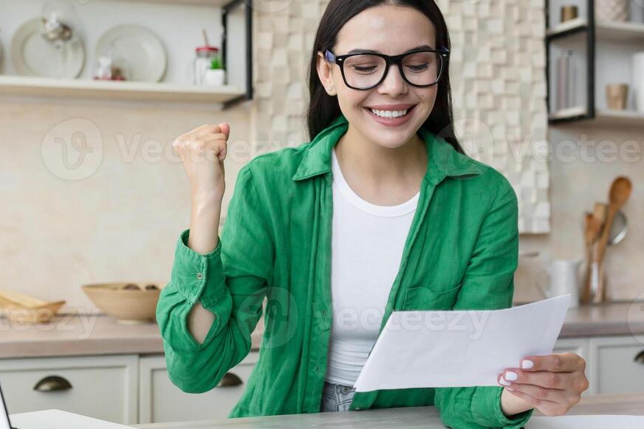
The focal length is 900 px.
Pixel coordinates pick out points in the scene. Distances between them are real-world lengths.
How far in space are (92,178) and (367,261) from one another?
61.3 inches

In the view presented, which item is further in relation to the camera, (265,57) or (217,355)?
(265,57)

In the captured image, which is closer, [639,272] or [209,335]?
[209,335]

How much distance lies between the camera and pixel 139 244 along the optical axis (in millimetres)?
2953

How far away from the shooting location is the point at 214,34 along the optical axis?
3022 millimetres

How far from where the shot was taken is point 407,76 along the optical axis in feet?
4.93

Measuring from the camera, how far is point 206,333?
4.54 feet

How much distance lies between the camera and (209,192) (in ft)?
4.43

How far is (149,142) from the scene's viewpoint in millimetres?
2953

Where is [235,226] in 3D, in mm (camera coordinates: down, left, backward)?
(20, 145, -1508)

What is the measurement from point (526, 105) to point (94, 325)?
1.77 metres

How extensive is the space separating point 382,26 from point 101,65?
58.6 inches

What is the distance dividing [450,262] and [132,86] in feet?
4.78

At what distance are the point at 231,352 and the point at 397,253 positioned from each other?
1.16ft

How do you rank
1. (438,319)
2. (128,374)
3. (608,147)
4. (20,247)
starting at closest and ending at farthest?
(438,319) < (128,374) < (20,247) < (608,147)

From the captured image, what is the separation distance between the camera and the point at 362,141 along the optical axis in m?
1.63

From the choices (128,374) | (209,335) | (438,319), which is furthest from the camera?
(128,374)

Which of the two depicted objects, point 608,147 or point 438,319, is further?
point 608,147

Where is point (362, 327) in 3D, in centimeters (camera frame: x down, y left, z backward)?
(19, -7, -156)

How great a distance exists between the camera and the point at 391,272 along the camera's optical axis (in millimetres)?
1577

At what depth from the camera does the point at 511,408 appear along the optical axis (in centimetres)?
127

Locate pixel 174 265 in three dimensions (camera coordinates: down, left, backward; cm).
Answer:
(8, 22, -134)

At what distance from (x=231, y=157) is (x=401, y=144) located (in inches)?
61.1
